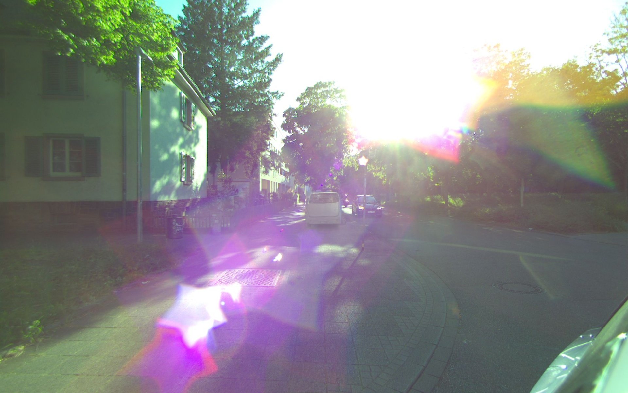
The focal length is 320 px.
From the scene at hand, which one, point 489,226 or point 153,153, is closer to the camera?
point 153,153

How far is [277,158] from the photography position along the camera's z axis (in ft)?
123

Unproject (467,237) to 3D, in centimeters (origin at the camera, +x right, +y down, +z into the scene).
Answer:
(548, 149, 1128)

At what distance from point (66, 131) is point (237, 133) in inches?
848

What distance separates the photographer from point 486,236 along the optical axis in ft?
36.8

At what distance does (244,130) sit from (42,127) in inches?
1110

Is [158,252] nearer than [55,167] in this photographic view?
Yes

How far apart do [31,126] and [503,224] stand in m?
20.2

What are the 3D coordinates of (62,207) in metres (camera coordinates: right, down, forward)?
(-8.66, 0.51, 11.37)

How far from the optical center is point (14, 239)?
9.58 m

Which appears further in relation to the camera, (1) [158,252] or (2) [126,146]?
(2) [126,146]

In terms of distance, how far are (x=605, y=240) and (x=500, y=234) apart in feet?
9.67

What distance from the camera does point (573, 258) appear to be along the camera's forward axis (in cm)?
736

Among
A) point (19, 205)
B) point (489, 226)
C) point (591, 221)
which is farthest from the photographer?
point (489, 226)

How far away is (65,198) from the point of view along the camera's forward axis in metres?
11.4

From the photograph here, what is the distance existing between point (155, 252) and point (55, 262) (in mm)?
1832

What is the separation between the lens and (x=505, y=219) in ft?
54.7

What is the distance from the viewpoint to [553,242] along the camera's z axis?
10.0m

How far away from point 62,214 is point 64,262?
6.45m

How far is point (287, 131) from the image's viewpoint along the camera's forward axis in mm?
25083

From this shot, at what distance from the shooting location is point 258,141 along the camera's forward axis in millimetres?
31738

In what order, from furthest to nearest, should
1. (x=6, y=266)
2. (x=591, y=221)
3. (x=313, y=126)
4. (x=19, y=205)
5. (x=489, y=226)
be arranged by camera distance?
(x=313, y=126)
(x=489, y=226)
(x=591, y=221)
(x=19, y=205)
(x=6, y=266)

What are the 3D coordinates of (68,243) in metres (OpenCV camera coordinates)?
(-6.69, 1.35, 9.00)
